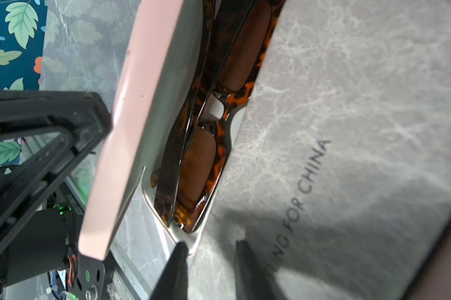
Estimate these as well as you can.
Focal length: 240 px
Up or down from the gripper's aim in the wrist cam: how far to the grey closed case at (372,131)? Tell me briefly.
It's 54 mm up.

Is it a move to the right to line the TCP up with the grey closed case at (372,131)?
Yes

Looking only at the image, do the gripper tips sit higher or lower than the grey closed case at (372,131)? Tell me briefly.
In the image, the gripper tips appear lower than the grey closed case at (372,131).

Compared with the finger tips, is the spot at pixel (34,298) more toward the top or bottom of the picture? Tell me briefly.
The spot at pixel (34,298) is closer to the bottom edge than the finger tips.

